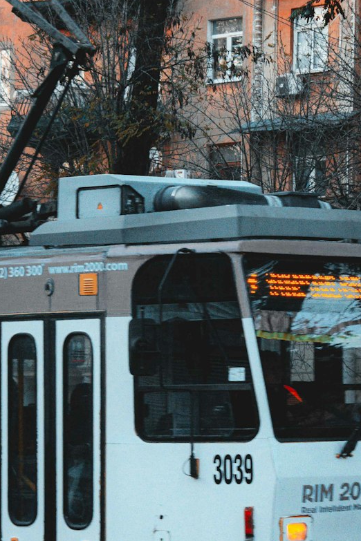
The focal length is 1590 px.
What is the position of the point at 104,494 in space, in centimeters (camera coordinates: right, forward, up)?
(-51, 1057, -149)

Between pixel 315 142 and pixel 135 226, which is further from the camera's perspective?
pixel 315 142

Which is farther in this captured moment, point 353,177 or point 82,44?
point 353,177

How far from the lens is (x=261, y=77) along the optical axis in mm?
29754

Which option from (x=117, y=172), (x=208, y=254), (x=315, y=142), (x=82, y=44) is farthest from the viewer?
(x=315, y=142)

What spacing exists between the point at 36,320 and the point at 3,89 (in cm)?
2844

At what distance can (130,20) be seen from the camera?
95.0 ft

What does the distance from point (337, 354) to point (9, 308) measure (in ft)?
8.01

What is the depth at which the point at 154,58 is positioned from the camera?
2296 centimetres

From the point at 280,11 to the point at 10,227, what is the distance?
28.2m

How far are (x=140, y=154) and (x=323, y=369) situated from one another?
725 cm

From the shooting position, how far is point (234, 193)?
11224 millimetres

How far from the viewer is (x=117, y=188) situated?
36.7 ft

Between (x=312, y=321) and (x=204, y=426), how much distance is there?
1010 millimetres

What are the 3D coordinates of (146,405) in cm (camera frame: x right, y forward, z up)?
(-23, 1045, -89)

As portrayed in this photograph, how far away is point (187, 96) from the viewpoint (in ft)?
84.8

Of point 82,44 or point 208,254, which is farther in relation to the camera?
point 82,44

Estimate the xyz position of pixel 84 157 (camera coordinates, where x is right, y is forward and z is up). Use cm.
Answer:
(-143, 2386, 168)

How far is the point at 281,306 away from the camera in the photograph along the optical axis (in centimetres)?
1025

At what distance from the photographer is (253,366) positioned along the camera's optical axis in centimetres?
1003

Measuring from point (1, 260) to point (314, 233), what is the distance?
7.75 ft

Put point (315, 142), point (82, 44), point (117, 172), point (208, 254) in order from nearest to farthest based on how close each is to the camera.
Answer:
point (208, 254)
point (82, 44)
point (117, 172)
point (315, 142)

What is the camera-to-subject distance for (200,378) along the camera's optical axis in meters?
10.2
